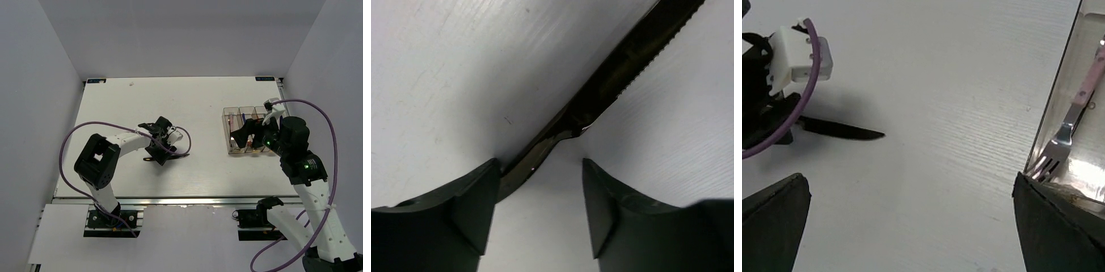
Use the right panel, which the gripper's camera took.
the pink-handled fork at (1089, 85) forward separation from fingertips along the tool axis (centimetres): 20.4
sideways alignment to the pink-handled fork at (1089, 85) (centimetres; count left as positive): -16.9
